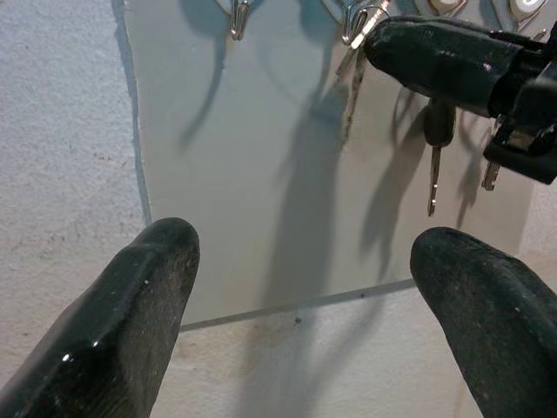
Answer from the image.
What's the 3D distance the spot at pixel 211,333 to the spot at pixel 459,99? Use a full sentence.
The Euclidean distance from the spot at pixel 211,333 to the spot at pixel 459,99 measures 19.7 centimetres.
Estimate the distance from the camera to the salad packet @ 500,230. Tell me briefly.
I can't spot any salad packet.
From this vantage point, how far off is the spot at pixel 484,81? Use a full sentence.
The range from the camera to the spot at pixel 484,81 is 13.3 centimetres.
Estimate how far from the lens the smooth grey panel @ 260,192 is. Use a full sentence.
Measured from the camera, the smooth grey panel @ 260,192 is 20.9 centimetres away.
